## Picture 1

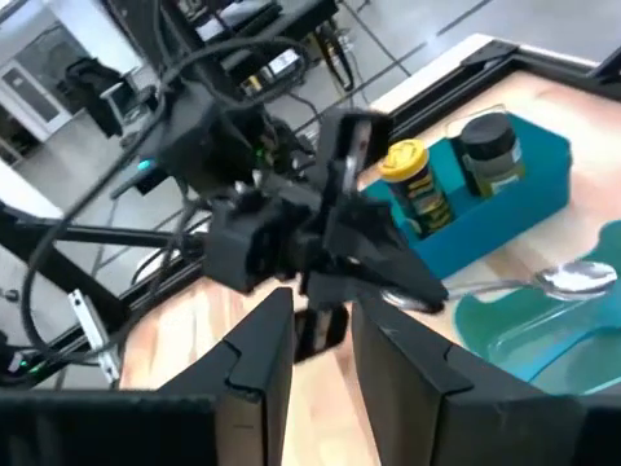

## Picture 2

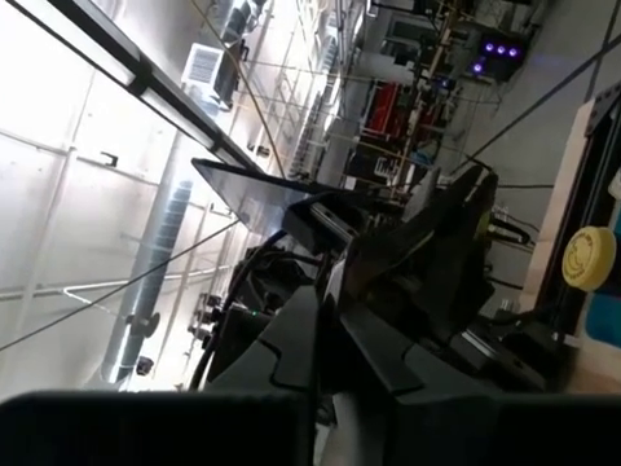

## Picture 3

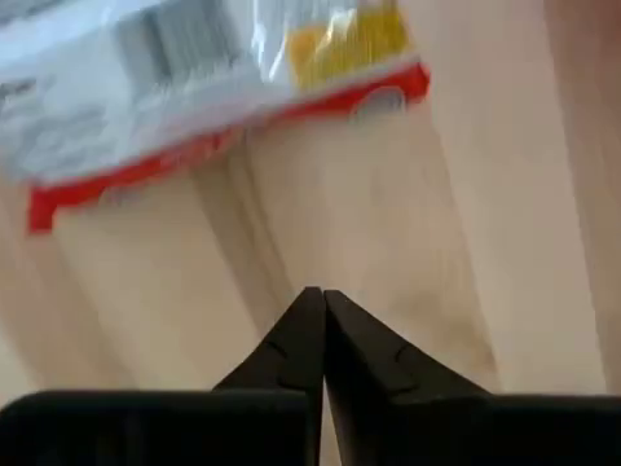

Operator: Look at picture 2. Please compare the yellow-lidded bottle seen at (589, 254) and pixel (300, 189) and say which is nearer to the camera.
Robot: yellow-lidded bottle seen at (589, 254)
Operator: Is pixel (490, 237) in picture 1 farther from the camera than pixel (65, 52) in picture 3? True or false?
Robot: true
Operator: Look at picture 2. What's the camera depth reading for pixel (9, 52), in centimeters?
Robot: 212.9
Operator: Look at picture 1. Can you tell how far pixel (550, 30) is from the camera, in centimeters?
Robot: 222.1
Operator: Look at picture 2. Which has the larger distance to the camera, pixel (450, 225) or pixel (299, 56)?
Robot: pixel (299, 56)
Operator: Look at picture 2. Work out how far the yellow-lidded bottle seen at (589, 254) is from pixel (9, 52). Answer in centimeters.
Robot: 273.3
